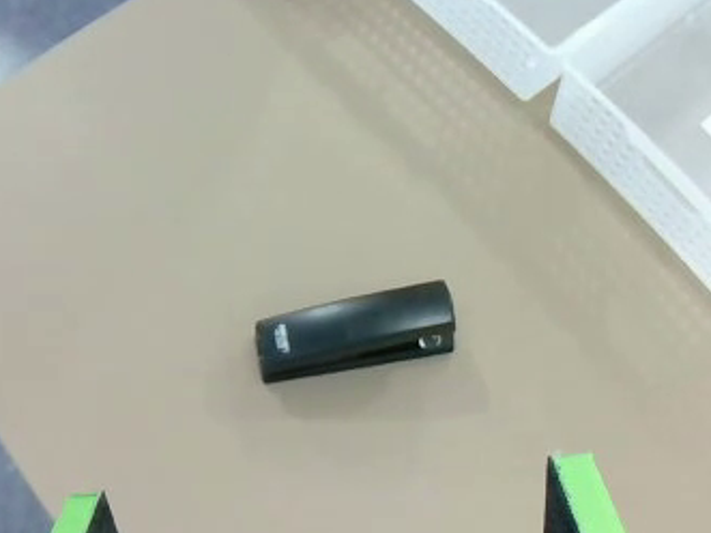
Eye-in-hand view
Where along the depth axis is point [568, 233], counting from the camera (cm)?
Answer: 52.1
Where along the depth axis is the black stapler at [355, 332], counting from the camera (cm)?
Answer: 43.7
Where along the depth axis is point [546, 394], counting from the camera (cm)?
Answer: 47.7
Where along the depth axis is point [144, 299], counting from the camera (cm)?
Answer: 48.0
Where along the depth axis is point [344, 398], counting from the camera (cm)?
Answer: 46.7
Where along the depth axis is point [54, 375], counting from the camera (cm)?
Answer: 45.7
